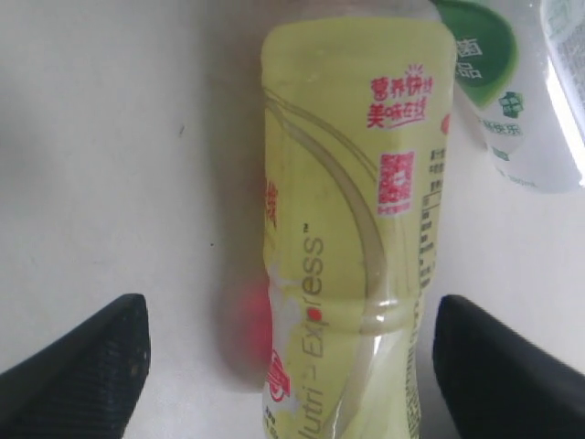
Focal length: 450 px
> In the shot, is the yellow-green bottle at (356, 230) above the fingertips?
Yes.
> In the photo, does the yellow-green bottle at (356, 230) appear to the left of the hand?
No.
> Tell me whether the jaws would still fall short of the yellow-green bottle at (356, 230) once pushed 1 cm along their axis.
Yes.
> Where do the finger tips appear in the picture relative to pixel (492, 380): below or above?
Above.
